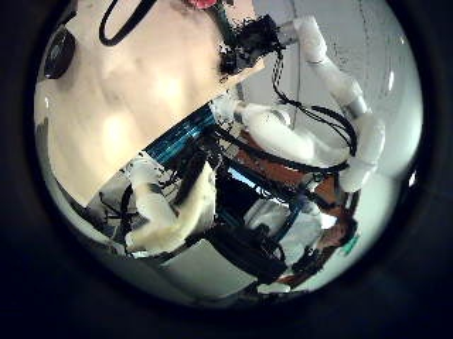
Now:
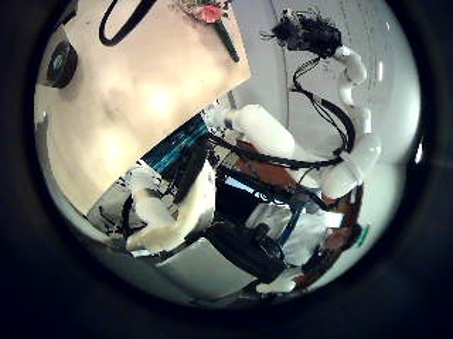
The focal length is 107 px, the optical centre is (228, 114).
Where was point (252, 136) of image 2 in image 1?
[261, 136]
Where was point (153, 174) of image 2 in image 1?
[155, 165]
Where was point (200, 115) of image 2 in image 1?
[208, 105]
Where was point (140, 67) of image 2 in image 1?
[144, 51]
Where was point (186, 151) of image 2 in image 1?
[191, 143]
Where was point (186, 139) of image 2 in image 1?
[191, 129]
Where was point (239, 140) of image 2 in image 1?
[244, 131]
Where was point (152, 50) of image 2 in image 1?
[158, 32]
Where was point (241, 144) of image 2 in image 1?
[245, 136]
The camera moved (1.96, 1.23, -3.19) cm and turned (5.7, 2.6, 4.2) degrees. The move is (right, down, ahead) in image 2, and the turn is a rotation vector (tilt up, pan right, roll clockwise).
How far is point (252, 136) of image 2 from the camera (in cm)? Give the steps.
Same point in image 1: (261, 136)
Lens distortion: small
Without the rotation = (261, 136) rotated by (-5.7, -2.6, -4.2) degrees = (258, 145)
Parallax in y = 145 - 136 = 9 px, too small to triangulate
Depth by eye ≈ 33.9 cm
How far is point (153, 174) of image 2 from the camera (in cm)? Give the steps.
Same point in image 1: (155, 165)
Lens distortion: too large to triangulate
Depth by eye ≈ 34.3 cm
